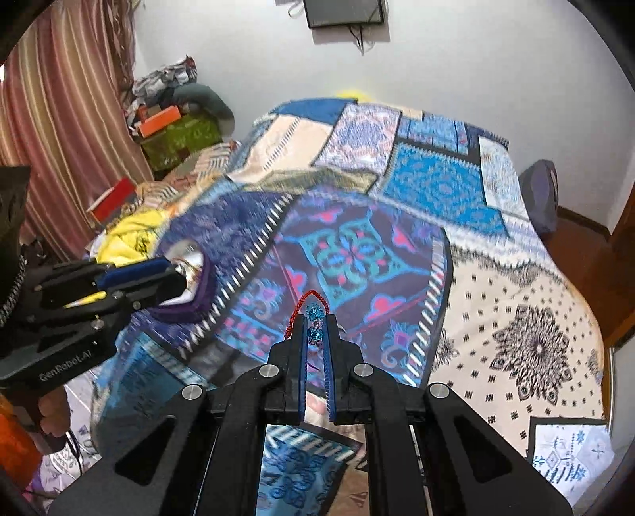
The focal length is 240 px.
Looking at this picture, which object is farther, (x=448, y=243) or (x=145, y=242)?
(x=145, y=242)

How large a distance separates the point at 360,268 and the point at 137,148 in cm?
192.2

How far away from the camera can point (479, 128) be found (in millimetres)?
502

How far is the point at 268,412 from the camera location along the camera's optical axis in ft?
0.202

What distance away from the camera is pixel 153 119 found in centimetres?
110.4

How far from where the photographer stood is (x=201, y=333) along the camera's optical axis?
0.224 m

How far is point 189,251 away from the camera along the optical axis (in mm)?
274

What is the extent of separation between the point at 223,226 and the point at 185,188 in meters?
0.750

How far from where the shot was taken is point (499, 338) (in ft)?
0.542

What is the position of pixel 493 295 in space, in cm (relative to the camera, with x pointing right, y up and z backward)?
(19.3, -3.5, -20.2)

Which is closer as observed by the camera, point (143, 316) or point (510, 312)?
point (510, 312)

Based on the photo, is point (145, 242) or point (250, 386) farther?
point (145, 242)

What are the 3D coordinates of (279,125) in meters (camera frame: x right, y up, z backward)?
(-0.083, 0.380, -0.601)

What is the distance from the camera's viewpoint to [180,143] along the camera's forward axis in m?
1.301

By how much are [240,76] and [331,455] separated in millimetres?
1820

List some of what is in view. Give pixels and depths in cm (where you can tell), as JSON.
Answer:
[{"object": "bed", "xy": [516, 318], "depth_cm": 16.8}, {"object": "limp red bracelet", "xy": [314, 314]}]

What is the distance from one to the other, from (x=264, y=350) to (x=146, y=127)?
64.22 inches

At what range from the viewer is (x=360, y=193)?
0.350 meters
